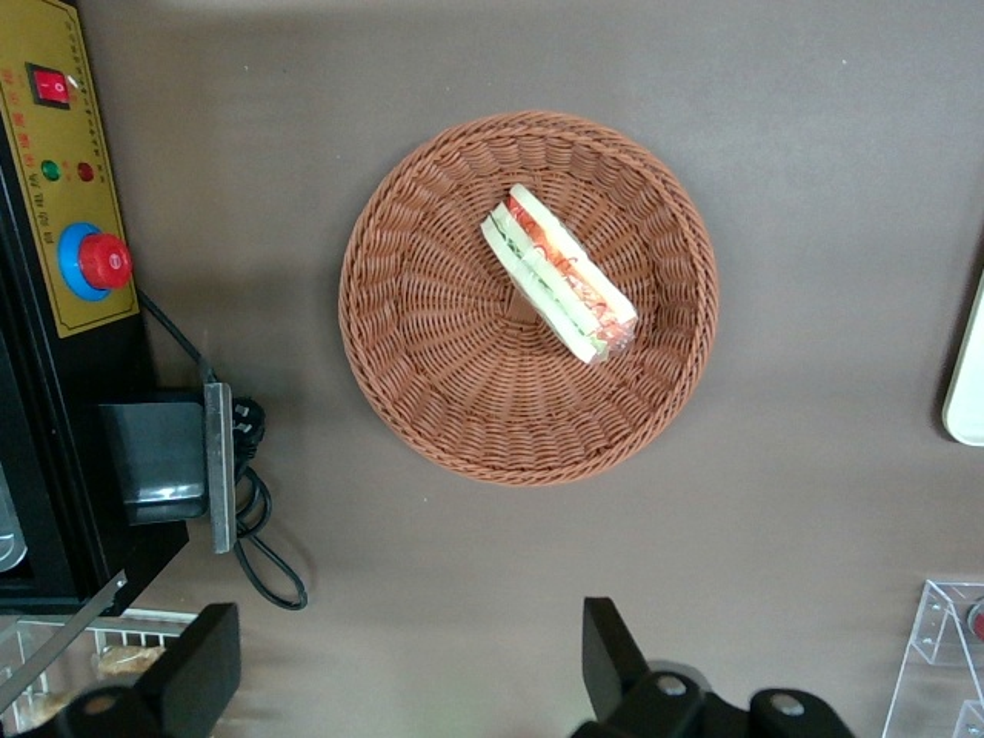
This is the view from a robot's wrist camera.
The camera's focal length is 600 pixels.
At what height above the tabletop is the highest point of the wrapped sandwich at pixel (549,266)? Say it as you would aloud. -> fourteen centimetres
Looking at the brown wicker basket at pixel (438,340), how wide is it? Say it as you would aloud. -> twenty-nine centimetres
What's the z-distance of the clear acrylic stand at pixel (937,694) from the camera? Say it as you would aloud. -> sixty-three centimetres
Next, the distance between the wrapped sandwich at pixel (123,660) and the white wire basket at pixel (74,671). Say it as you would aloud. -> eight centimetres
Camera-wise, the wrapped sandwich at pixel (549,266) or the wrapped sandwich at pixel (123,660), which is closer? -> the wrapped sandwich at pixel (549,266)
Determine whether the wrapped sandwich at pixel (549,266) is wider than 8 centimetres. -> no
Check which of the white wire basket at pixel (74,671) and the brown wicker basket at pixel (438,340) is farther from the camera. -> the white wire basket
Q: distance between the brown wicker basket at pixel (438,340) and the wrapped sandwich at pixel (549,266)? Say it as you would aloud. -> fourteen centimetres
